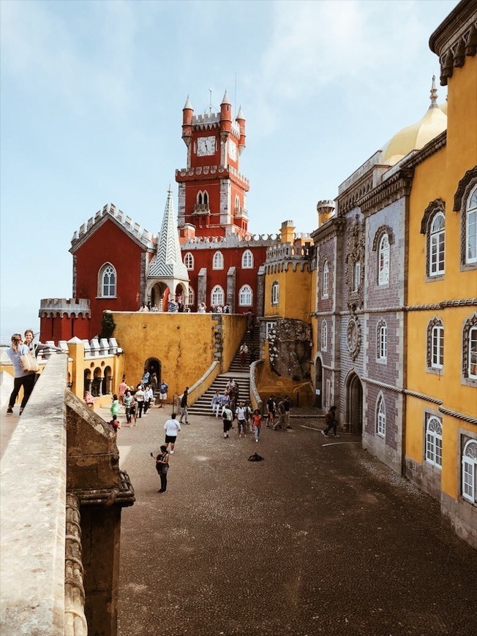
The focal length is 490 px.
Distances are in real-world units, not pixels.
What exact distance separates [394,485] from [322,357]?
12.1m

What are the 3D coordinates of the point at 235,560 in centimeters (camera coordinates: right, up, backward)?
(-6, -524, -1058)

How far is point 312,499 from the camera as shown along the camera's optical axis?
1409 centimetres

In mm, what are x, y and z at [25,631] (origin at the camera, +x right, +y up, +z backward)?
(-802, -1178, -1841)

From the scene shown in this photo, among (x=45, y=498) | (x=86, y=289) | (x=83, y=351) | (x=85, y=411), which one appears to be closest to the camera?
(x=45, y=498)

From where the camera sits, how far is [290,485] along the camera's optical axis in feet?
50.0

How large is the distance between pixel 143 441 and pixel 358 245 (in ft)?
40.5

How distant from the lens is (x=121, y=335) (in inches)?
1157

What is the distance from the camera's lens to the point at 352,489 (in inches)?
593

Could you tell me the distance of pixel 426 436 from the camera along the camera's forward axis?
15219mm

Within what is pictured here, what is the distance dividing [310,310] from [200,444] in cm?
1361

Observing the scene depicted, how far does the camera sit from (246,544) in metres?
11.3

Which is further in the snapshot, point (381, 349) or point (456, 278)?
point (381, 349)

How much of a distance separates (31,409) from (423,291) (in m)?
13.5

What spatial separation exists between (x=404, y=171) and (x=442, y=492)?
405 inches

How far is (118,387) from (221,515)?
1643 centimetres

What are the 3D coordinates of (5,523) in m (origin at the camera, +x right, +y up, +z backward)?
(-1.23, -1.08, -2.58)

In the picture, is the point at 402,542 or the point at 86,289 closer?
the point at 402,542

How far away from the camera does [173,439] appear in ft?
55.5

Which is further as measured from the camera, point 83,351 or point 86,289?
point 86,289

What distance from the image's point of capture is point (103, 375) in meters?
26.7

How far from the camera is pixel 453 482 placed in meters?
12.2

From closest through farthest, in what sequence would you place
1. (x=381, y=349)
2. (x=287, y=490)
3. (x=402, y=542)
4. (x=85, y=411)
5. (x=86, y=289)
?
(x=85, y=411) < (x=402, y=542) < (x=287, y=490) < (x=381, y=349) < (x=86, y=289)
